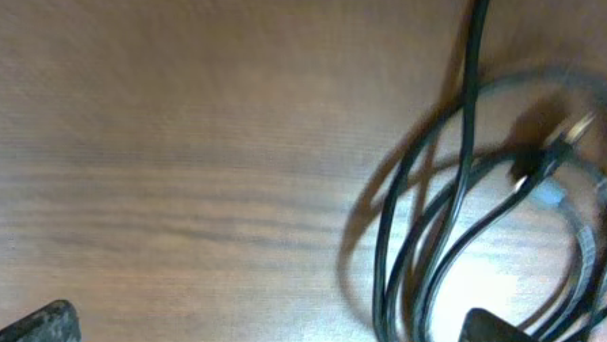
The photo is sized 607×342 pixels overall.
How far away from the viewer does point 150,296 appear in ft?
0.696

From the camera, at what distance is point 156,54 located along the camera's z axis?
17.4cm

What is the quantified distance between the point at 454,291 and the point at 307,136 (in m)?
0.134

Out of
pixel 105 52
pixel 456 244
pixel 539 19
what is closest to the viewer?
pixel 105 52

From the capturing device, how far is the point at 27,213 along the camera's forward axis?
183 millimetres

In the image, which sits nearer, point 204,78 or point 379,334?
point 204,78

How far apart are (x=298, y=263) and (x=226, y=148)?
73 mm

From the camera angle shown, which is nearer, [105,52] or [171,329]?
[105,52]

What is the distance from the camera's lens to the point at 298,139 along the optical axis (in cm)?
20.3

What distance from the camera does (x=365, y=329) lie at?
0.255 meters

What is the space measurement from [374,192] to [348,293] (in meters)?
0.061

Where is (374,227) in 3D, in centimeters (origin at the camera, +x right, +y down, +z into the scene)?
(3.6, 2.9, 23.1)

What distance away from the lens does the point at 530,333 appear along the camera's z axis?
0.291 m

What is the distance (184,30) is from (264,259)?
4.52 inches

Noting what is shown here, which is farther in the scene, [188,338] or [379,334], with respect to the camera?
[379,334]

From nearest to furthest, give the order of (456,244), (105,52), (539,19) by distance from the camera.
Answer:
(105,52) < (539,19) < (456,244)

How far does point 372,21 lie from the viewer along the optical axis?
0.192 meters

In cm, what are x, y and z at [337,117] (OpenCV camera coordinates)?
(1.5, -2.5, 20.4)

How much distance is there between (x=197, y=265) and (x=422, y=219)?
4.67 inches

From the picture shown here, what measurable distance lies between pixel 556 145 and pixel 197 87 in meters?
0.188

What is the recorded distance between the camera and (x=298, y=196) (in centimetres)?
21.3

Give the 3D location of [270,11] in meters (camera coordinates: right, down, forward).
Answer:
(-0.013, -0.065, 0.180)

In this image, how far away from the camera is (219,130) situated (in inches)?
7.57
